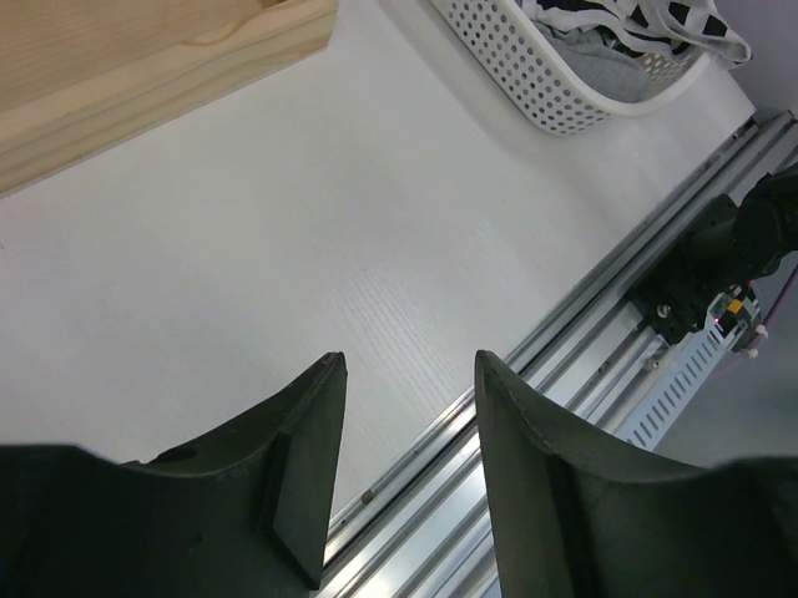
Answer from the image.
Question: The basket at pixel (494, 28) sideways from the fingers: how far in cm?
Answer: 7.3 cm to the right

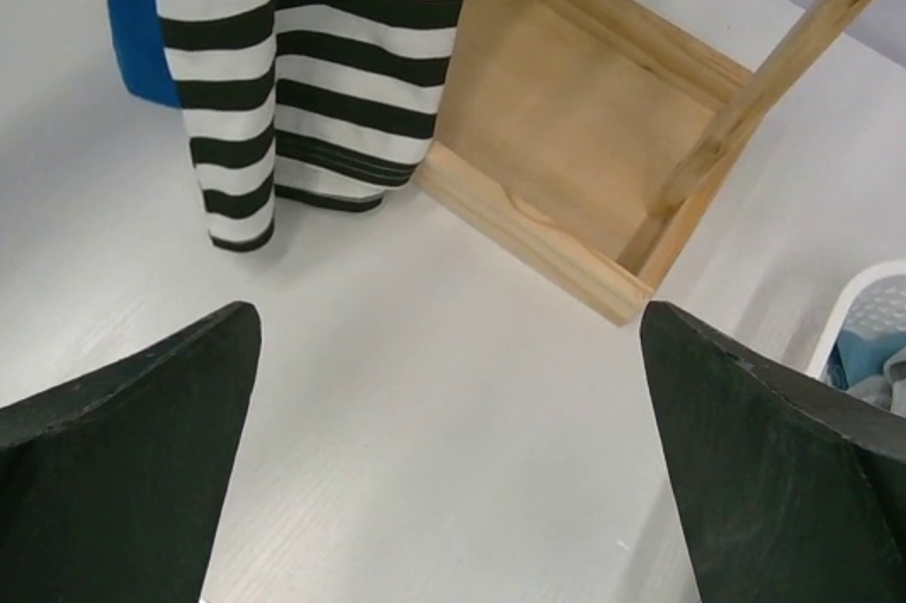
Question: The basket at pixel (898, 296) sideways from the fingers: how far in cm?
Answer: 30.9 cm to the right

